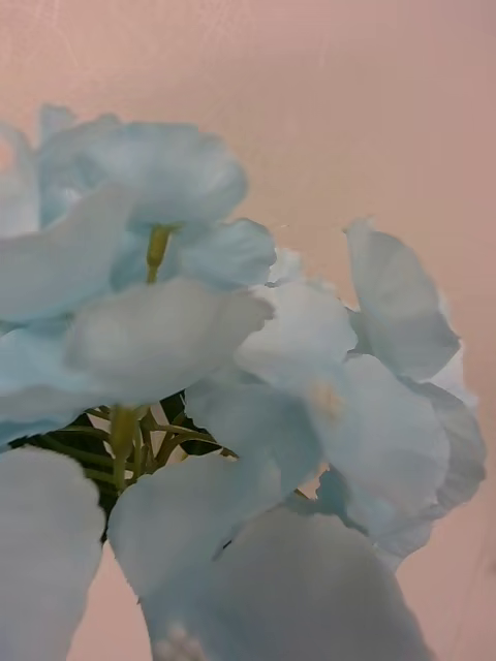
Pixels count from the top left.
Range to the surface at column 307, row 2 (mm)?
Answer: Its depth is about 197mm.
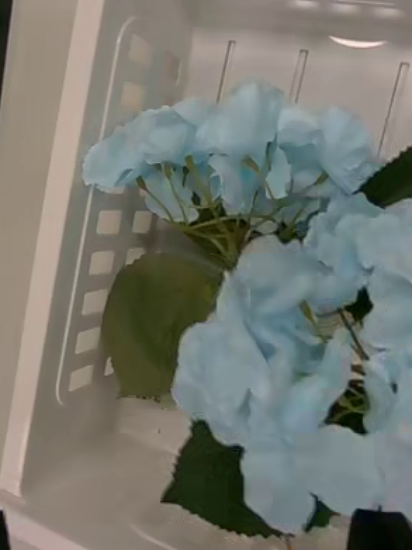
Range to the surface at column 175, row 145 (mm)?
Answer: Its depth is about 276mm.
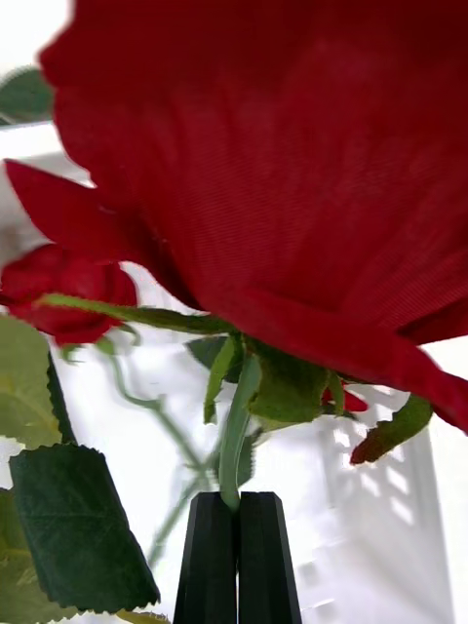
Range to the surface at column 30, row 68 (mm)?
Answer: Its depth is about 279mm.
